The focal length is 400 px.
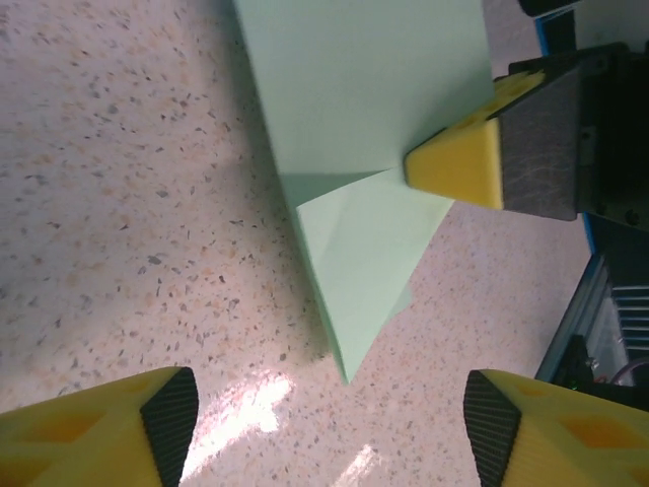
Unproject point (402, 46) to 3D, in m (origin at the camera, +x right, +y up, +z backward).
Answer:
(0.031, 0.077, -0.154)

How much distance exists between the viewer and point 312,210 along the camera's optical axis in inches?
6.17

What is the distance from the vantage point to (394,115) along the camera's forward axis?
162 mm

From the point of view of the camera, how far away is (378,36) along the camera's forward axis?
153 millimetres

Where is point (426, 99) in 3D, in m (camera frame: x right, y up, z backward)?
(0.042, 0.059, -0.161)

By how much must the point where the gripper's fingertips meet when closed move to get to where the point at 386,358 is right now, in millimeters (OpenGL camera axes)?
(36, -35, -144)

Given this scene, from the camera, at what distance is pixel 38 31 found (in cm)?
13.2

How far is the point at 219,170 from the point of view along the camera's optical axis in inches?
6.85

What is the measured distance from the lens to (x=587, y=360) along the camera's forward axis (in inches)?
18.74

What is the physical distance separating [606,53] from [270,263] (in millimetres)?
159

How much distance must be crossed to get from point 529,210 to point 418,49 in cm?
7.7

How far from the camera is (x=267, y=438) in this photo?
0.175m

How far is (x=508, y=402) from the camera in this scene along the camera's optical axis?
0.237ft

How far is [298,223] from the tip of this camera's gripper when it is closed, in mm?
79

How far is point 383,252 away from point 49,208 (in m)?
0.126

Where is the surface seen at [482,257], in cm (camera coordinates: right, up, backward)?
(13.6, -1.2, -33.8)

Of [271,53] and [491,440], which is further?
[271,53]

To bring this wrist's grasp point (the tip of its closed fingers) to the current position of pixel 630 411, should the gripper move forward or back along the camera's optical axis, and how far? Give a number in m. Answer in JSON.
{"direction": "back", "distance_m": 0.026}

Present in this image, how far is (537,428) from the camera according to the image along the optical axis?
0.063 meters

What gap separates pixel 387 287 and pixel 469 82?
9.3 centimetres

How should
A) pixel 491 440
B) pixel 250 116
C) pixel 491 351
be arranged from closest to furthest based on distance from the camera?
pixel 491 440 < pixel 250 116 < pixel 491 351

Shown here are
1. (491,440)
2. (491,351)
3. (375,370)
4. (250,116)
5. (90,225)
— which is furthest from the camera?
(491,351)

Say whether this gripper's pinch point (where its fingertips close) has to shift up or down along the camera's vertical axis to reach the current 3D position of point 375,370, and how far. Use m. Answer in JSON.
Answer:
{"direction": "down", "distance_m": 0.040}

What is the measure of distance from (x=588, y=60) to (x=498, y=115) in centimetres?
4.2

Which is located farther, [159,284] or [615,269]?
[615,269]

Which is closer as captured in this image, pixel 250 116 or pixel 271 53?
pixel 271 53
